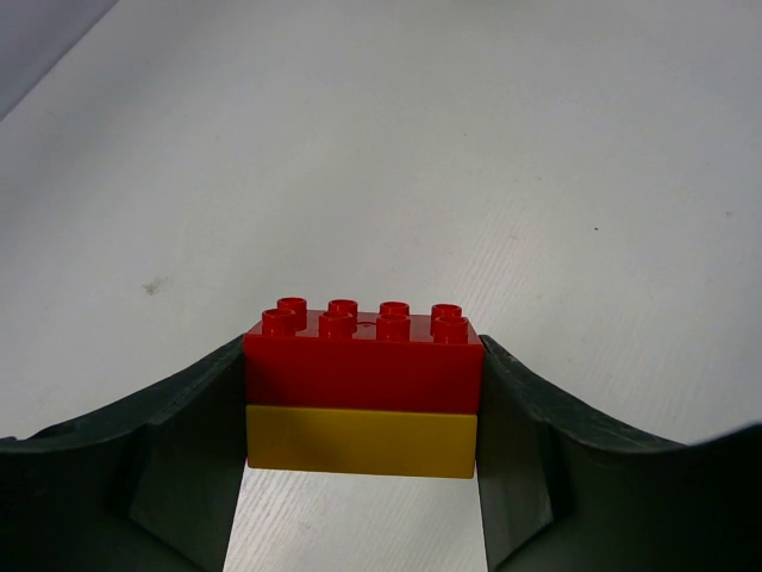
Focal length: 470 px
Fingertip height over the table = 16.5 centimetres
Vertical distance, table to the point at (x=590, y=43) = 0.0 centimetres
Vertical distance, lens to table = 30.9 centimetres
